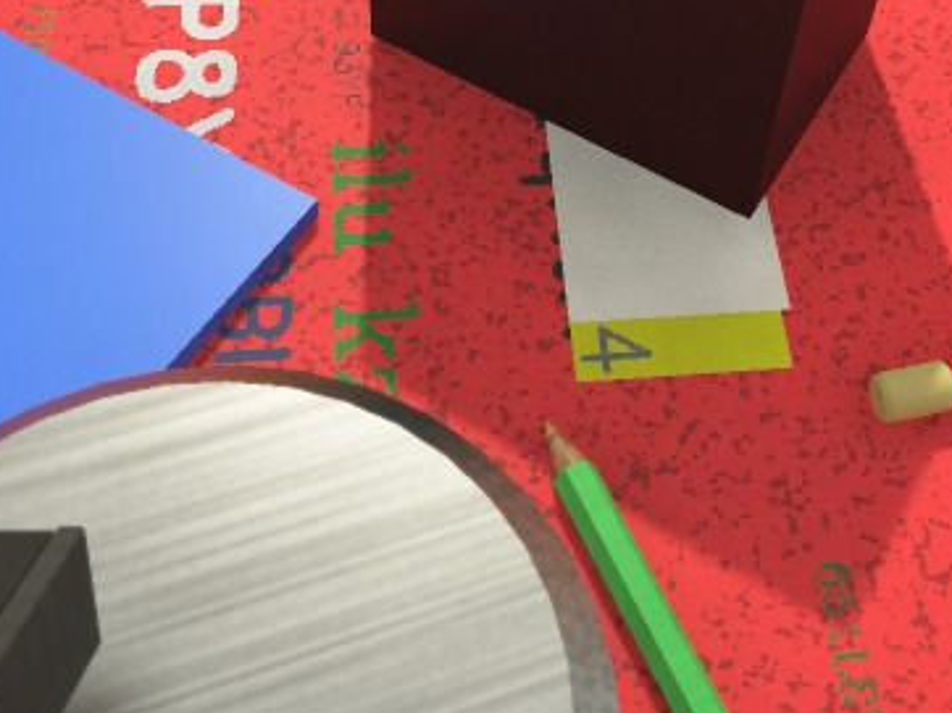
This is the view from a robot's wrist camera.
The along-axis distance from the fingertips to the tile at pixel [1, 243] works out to 0.159 m.
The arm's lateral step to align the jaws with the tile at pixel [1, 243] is 0.109 m to the left.
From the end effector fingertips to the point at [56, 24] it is 0.240 m.
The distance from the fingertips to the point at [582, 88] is 0.193 m.
